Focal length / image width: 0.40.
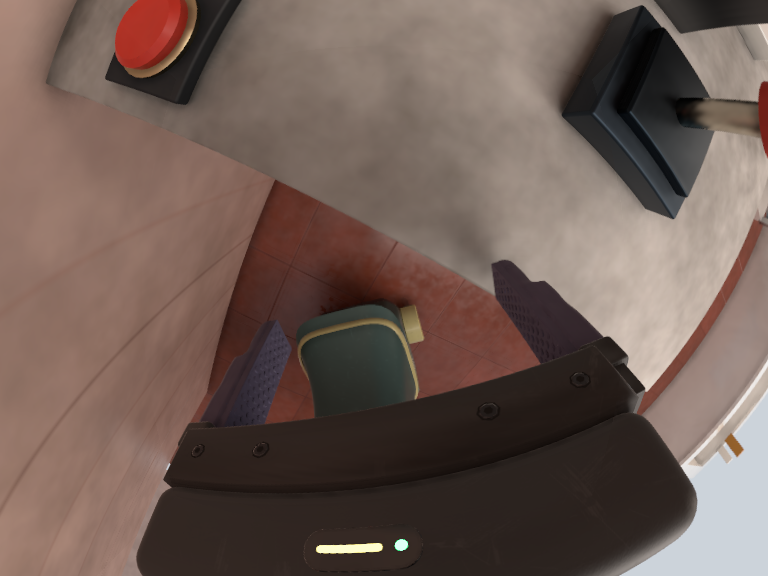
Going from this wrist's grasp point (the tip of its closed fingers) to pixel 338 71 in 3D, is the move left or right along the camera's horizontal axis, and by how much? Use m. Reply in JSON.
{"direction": "left", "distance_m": 0.022}

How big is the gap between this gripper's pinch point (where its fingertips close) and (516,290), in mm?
65

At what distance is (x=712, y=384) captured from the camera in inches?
46.69

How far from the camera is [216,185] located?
542 mm

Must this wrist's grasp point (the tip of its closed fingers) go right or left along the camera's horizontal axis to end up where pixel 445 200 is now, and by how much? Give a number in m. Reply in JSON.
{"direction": "right", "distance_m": 0.030}

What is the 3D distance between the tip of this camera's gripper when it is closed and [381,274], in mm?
976

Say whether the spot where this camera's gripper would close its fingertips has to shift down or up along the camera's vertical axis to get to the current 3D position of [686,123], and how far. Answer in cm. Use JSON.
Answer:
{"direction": "up", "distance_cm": 9.2}

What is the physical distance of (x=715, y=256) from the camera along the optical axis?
0.159 metres

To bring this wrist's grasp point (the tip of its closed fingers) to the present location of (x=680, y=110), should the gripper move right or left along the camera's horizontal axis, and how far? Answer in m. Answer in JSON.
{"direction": "right", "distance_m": 0.145}

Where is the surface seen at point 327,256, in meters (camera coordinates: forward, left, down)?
(1.091, 0.203, -0.113)

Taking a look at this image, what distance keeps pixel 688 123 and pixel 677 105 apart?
0.011m

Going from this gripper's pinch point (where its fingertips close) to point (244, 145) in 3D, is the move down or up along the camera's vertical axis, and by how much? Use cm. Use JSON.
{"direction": "up", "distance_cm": 8.1}

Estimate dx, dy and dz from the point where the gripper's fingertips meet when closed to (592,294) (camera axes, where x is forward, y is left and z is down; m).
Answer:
(0.018, -0.136, -0.006)

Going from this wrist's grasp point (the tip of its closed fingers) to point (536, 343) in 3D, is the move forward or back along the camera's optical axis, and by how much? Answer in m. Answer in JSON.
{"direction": "back", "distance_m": 0.052}

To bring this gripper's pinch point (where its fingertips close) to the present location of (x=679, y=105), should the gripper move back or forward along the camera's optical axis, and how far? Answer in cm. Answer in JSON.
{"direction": "back", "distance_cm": 7.1}

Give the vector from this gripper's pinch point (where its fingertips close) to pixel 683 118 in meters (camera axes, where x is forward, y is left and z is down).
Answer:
(-0.070, -0.147, -0.094)

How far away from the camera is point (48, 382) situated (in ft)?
0.668

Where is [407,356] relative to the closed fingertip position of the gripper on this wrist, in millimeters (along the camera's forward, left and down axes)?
(787, -72, 202)
